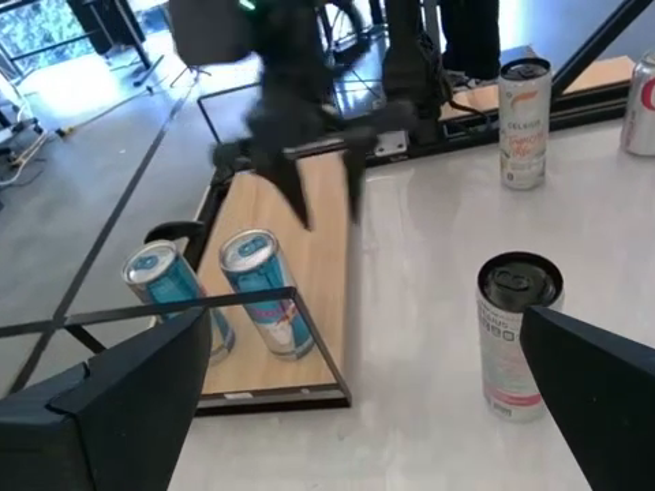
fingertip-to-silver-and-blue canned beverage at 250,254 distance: 268 millimeters
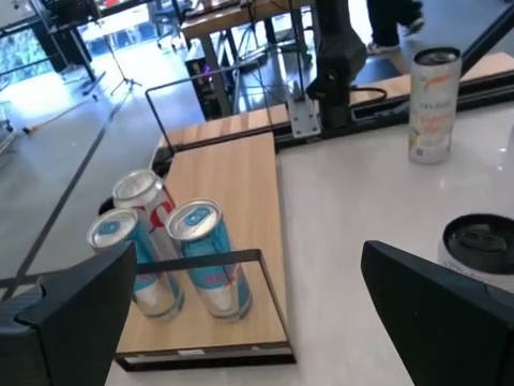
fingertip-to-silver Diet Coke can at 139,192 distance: 300 millimeters
